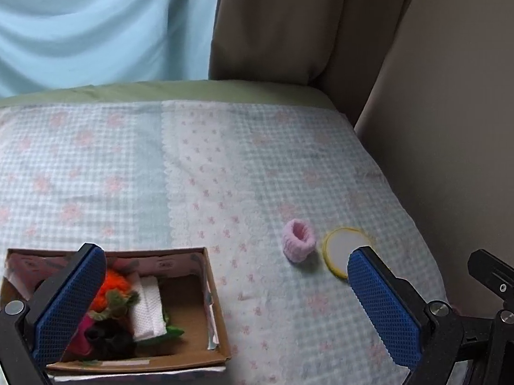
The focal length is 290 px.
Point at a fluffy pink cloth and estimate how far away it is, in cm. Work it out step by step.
Location: (299, 241)
Edges: (299, 219), (299, 262)
Size in the image = 262 - 219 = 43 px
Real size: about 7.7 cm
Depth = focal length * real size / size in the image = 290 * 7.7 / 43 = 51.9 cm
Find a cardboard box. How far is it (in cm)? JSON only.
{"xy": [190, 300], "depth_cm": 42.8}
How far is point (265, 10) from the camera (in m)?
0.723
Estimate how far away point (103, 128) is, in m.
0.657
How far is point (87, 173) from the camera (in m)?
0.568
